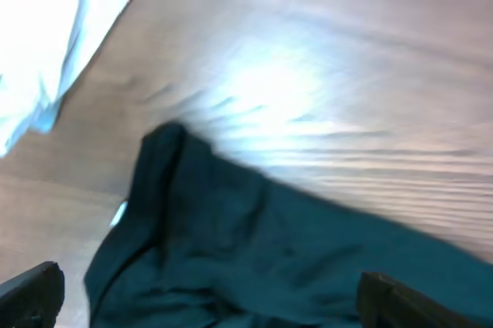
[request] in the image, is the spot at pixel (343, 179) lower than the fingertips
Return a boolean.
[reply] False.
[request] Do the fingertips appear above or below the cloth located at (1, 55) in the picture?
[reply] In the picture, the fingertips are below the cloth located at (1, 55).
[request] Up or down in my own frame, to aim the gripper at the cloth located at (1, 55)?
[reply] For pointing at the cloth located at (1, 55), the required vertical shift in the gripper's frame is up.
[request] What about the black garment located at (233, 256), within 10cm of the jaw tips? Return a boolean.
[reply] false
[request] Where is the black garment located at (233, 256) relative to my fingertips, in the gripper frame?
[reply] In the end effector's frame, the offset from the fingertips to the black garment located at (233, 256) is 0.9in right, 6.3in down and 7.4in forward.
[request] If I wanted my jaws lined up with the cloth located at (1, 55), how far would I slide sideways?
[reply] 5.2in left to line up with the cloth located at (1, 55).
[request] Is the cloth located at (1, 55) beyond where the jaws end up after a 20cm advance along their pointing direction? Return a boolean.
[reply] false
